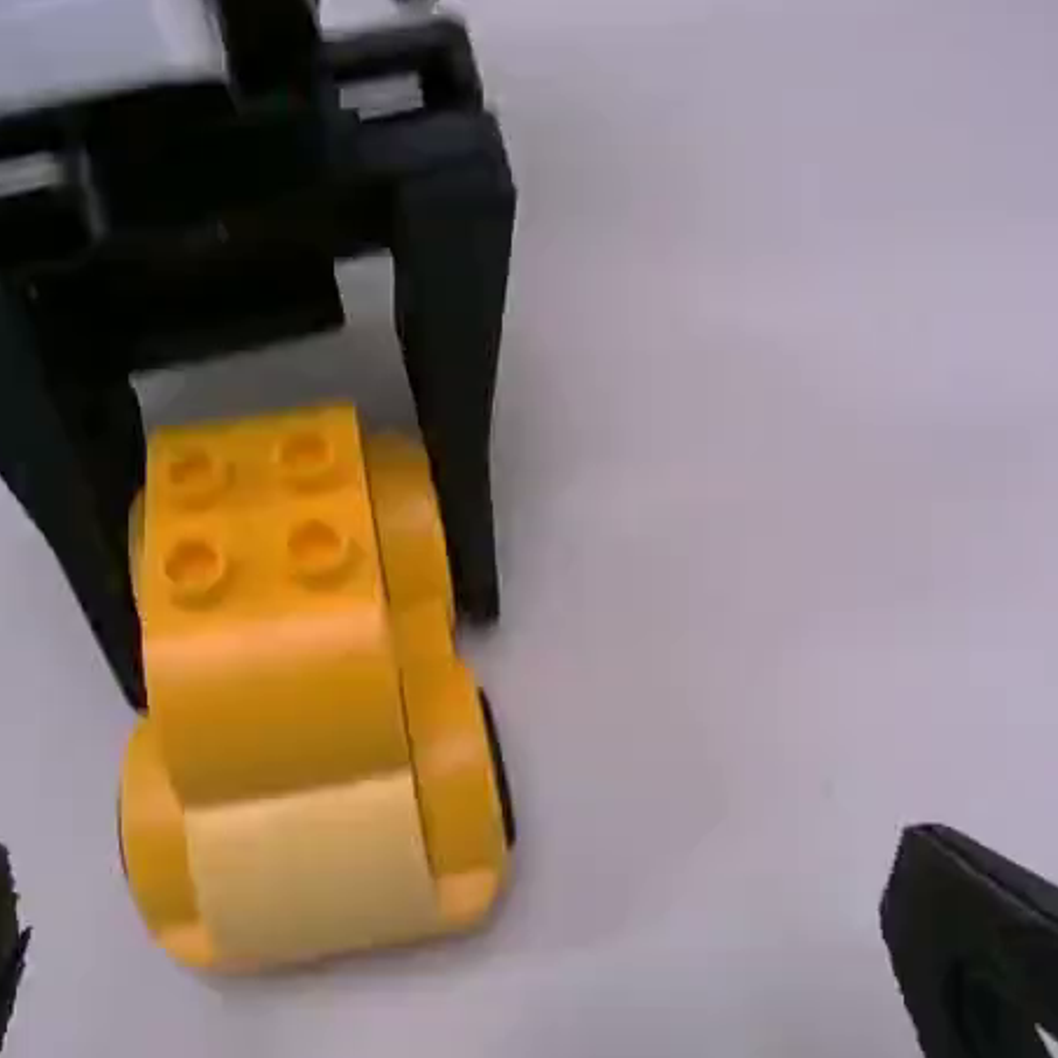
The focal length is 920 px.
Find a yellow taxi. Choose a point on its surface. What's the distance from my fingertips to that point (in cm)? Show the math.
Where the fingertips would meet: at (455, 883), depth ≈ 9.5 cm
Yellow taxi: at (279, 708), depth ≈ 12.3 cm
Ahead = object depth - fingertip depth = 12.3 - 9.5 = 2.8 cm
Right of the fingertips ≈ -2.4 cm
Down from the fingertips ≈ -1.3 cm
Straight-line distance = √(ahead² + right² + down²) = √(2.8² + (-2.4)² + (-1.3)²) = 3.9 cm
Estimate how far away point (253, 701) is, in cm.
12.3
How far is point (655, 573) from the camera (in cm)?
18.7
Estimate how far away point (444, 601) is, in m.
0.156
